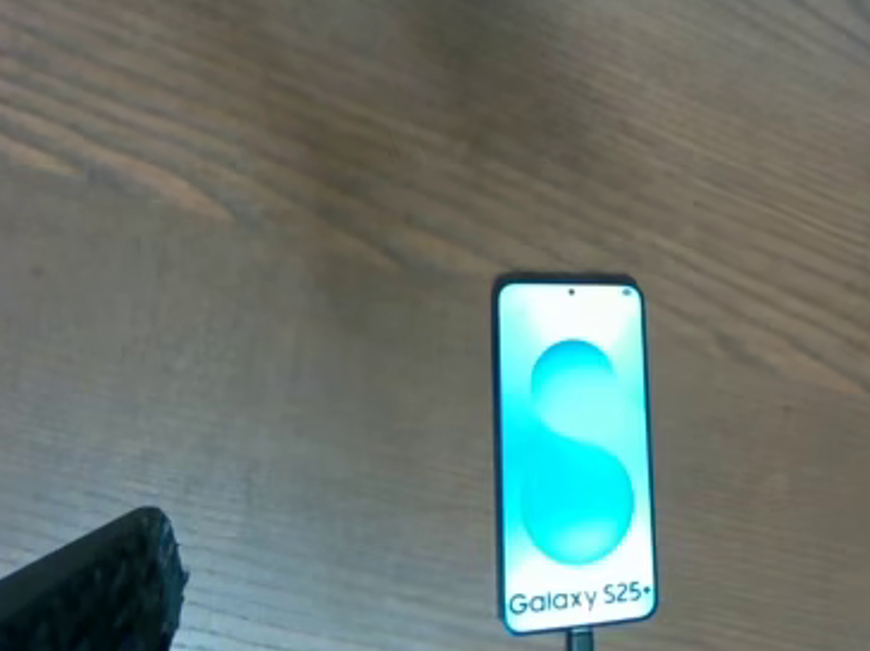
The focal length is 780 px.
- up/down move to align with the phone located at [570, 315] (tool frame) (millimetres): down: 101
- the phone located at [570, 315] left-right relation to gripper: right
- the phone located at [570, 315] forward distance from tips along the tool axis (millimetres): 254
